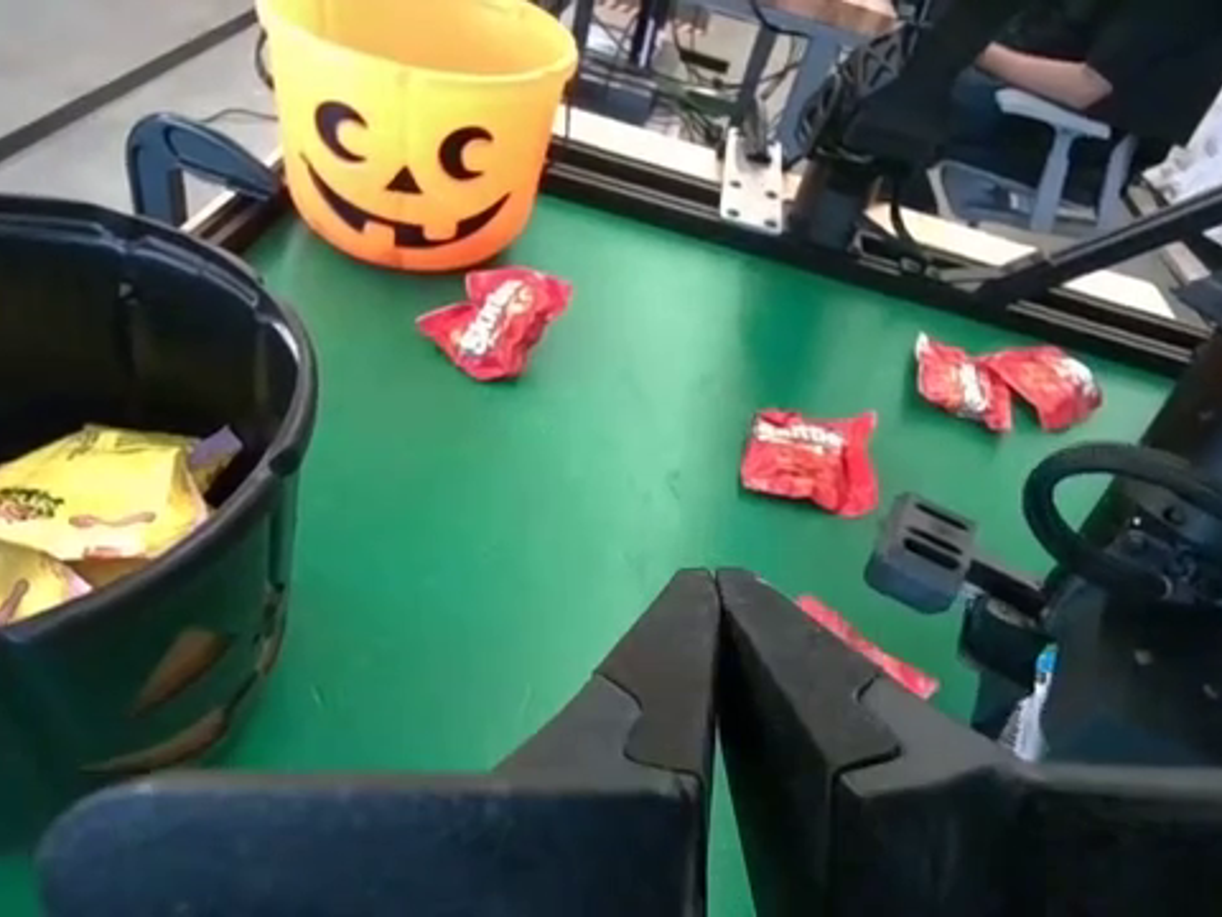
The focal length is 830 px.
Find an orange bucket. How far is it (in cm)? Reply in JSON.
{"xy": [421, 80], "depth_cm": 41.2}
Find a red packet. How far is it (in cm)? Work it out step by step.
Pixel: (805, 462)
Edges: (742, 461), (871, 465)
Size in pixels = sqrt((871 - 742)^2 + (465 - 461)^2) = 129 px
Actual size: about 7.4 cm
Depth = focal length * actual size / size in pixels = 830 * 7.4 / 129 = 47.6 cm
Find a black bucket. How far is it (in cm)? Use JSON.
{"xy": [36, 317], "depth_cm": 28.0}
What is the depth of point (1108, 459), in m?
0.25
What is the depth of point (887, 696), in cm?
7.0
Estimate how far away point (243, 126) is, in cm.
237.4
